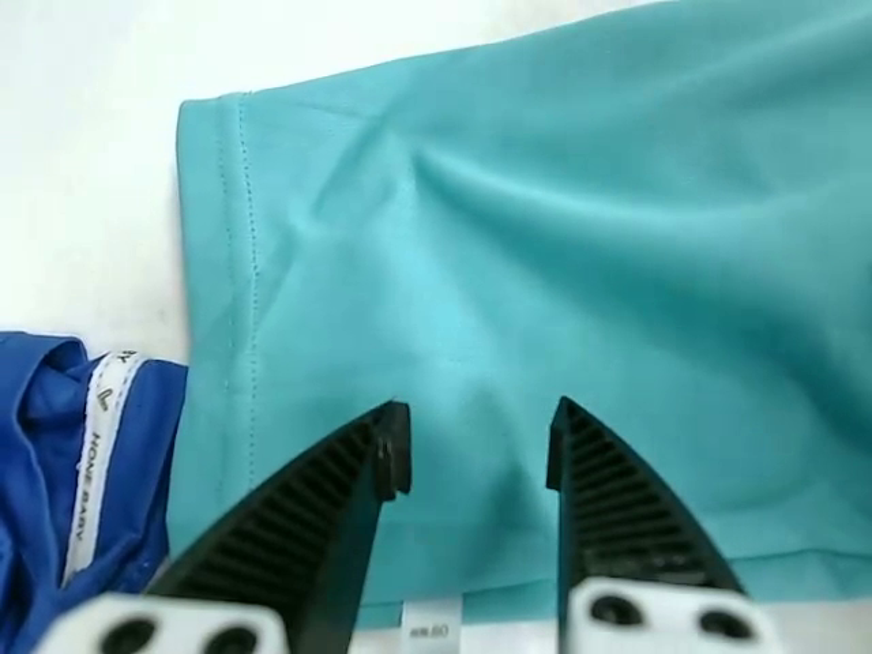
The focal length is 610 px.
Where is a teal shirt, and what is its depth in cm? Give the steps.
Pixel: (574, 232)
Edges: (519, 38), (519, 619)
Span in the image = 619 - 38 = 581 px
Actual span ≈ 15.9 cm
Distance from the camera = focal length * actual span / span in the image = 610 * 15.9 / 581 = 16.7 cm
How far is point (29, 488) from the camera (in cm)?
16.3
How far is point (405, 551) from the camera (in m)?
0.150
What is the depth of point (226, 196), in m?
0.186
